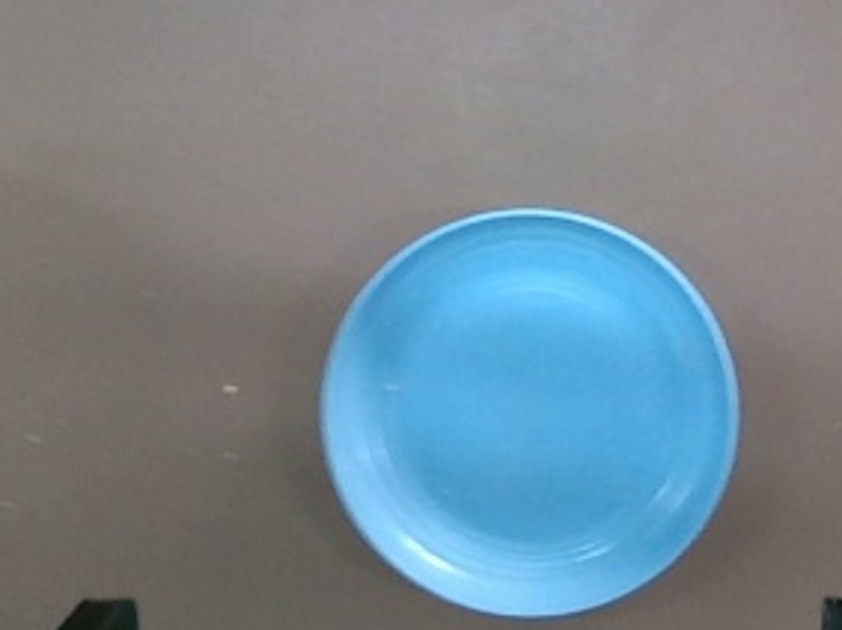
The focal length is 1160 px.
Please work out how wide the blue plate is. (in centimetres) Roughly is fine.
20 cm
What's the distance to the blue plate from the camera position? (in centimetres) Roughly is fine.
57 cm
